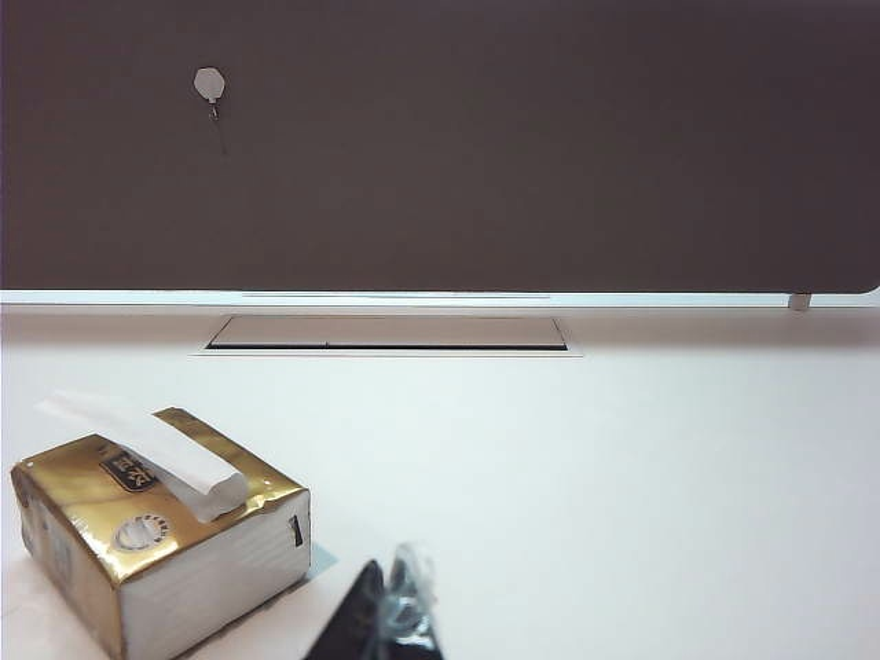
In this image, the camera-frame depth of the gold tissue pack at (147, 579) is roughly 27cm.
